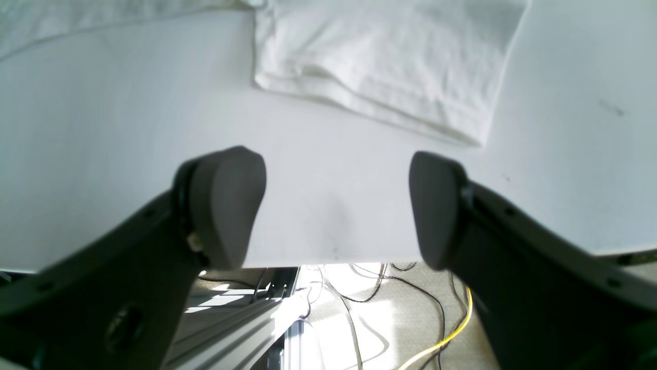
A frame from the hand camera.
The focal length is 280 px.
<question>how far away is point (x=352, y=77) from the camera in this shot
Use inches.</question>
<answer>Around 7.4 inches</answer>
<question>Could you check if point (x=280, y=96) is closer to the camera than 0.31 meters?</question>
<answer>Yes</answer>
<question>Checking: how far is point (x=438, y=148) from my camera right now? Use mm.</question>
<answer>Around 178 millimeters</answer>
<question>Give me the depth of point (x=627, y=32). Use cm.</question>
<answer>Around 19.2 centimeters</answer>
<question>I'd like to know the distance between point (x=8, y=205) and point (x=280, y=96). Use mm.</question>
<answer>Around 193 millimeters</answer>
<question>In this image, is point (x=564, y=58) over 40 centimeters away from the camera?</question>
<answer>No</answer>
